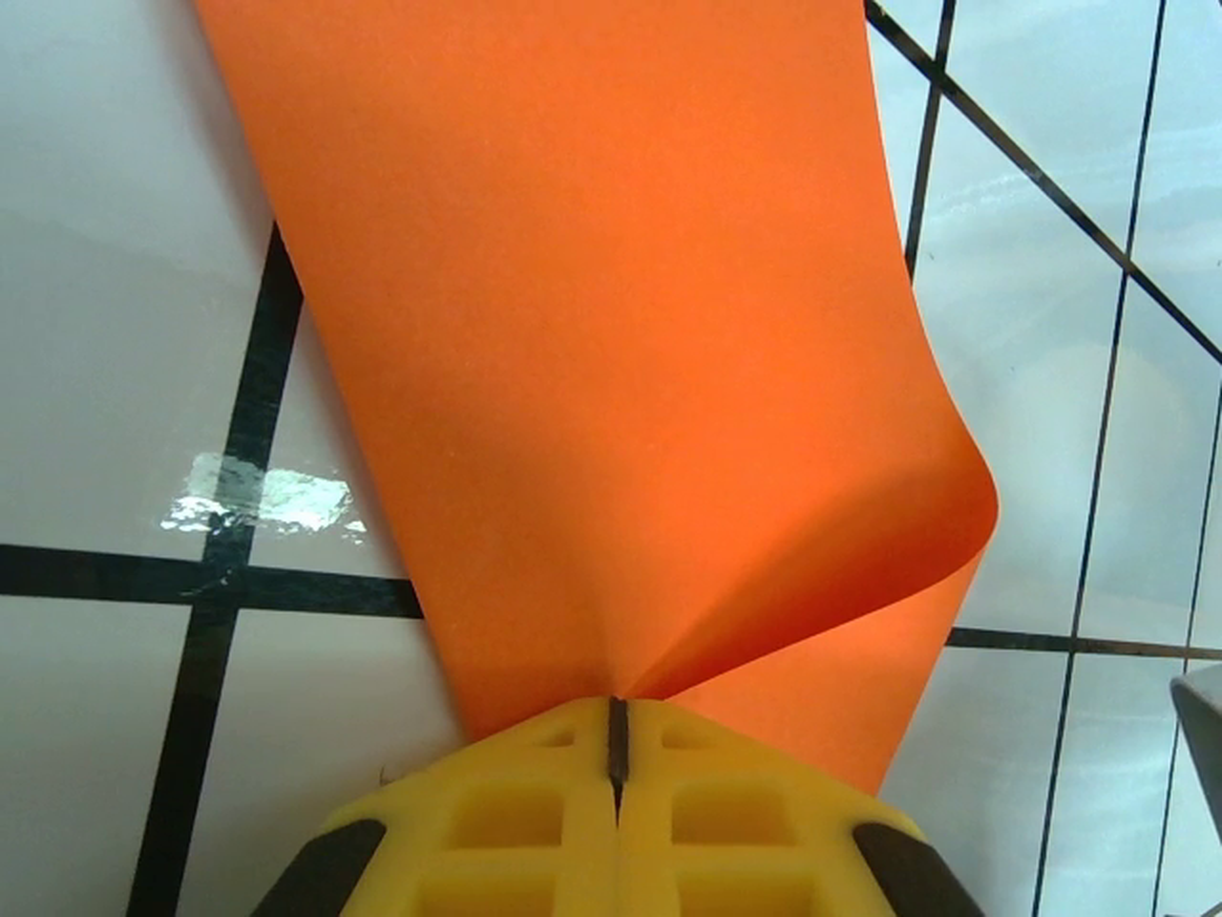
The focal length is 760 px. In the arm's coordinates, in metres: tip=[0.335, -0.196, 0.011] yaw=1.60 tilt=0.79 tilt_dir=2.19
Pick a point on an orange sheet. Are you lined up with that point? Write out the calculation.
Orange sheet: at (673, 457)
Where the gripper would land, going straight down: (601, 729)
Gap right in the picture: about 0.011 m
Gap up in the picture: about 0.034 m
Picture right, in the arm's axes = (cos(yaw), sin(yaw)) = (cos(1.60), sin(1.60)) = (-0.029, 1.000)
Picture up, in the arm's axes = (-sin(yaw), cos(yaw)) = (-1.000, -0.029)
Move = gap right * picture right + gap up * picture up = 0.011 * (-0.029, 1.000) + 0.034 * (-1.000, -0.029) = (-0.034, 0.010) m
Target = tip + move = (0.335, -0.196) + (-0.034, 0.010) = (0.301, -0.186) m
Length of the move = sqrt((-0.034)^2 + 0.010^2) = 0.035 m
Lined up (within 0.02 m)? 0.035 >= 0.02, so no
